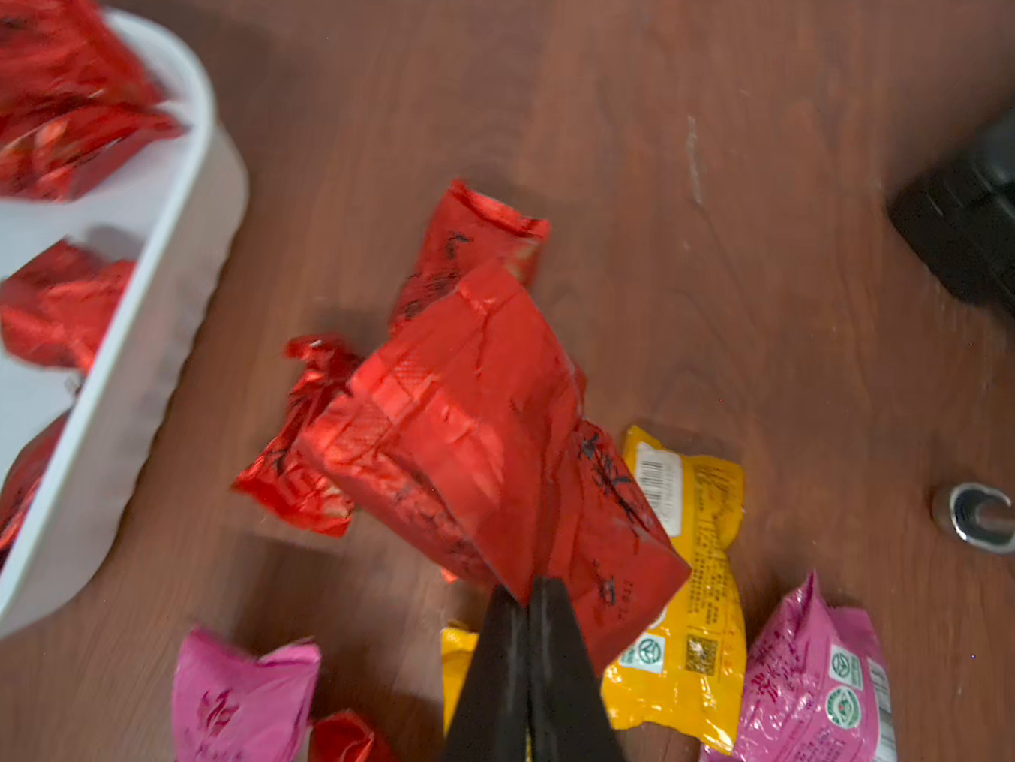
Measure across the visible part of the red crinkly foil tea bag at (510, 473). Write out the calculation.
True size ≈ 7.5 cm
Edges: (387, 344), (650, 620)
Size in the image = √((650 − 387)² + (620 − 344)²) = 381 px
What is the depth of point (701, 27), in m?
0.32
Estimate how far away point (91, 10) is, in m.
0.21
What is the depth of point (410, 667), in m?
0.22
